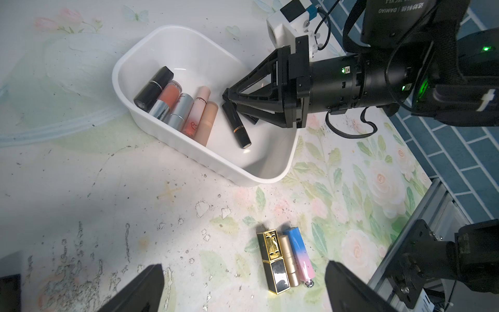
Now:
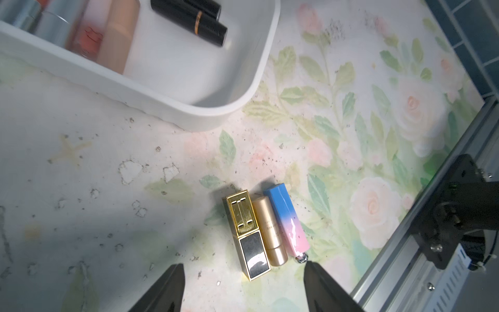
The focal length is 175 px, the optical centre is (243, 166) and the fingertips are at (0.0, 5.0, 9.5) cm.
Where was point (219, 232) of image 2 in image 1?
[254, 258]
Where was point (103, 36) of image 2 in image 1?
[198, 126]
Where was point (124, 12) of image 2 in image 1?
[210, 115]
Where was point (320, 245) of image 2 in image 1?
[320, 277]
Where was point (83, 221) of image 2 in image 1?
[172, 239]
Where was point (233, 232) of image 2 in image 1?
[265, 258]
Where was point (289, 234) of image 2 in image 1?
[301, 264]
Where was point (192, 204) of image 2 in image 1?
[237, 235]
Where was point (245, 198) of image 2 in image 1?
[275, 234]
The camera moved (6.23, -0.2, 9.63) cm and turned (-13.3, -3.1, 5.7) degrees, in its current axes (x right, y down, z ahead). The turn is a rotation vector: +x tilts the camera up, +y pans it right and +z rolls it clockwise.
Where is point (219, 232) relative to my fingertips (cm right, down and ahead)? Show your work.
Match in image 1: (254, 258)
Lens distortion: small
Corrected for the turn = (254, 258) rotated by (13.3, 3.1, -5.7) degrees = (269, 210)
Disparity in x = 269 − 219 = 50 px
Pixels from centre = 269 − 243 = 26 px
Depth = (focal length × move right − pixels from centre × move ahead) / disparity = (175 × 6.23 − 26 × 9.63) / 50 = (1090.25 − 250.38) / 50 = 839.87 / 50 = 16.8 cm
Right of the camera ≈ -2.3 cm
Down from the camera ≈ 5.9 cm
Offset = (right, down, depth) − fingertips = (-2.3, 5.9, 16.8) − (0.0, 5.0, 9.5) = (-2.3, 0.9, 7.3) cm
Would the fingertips close on that exact spot? no
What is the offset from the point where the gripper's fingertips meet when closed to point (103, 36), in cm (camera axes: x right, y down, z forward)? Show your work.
Match in image 1: (198, 126)
Lens distortion: small
Corrected for the turn = (198, 126) rotated by (13.3, 3.1, -5.7) degrees = (199, 86)
Disparity in x = 199 − 103 = 96 px
Pixels from centre = 199 − 243 = -44 px
Depth = (focal length × move right − pixels from centre × move ahead) / disparity = (175 × 6.23 − (-44) × 9.63) / 96 = (1090.25 − (-423.72)) / 96 = 1513.97 / 96 = 15.8 cm
Right of the camera ≈ -12.7 cm
Down from the camera ≈ -11.1 cm
Offset = (right, down, depth) − fingertips = (-12.7, -11.1, 15.8) − (0.0, 5.0, 9.5) = (-12.7, -16.1, 6.3) cm
Would the fingertips close on that exact spot? no
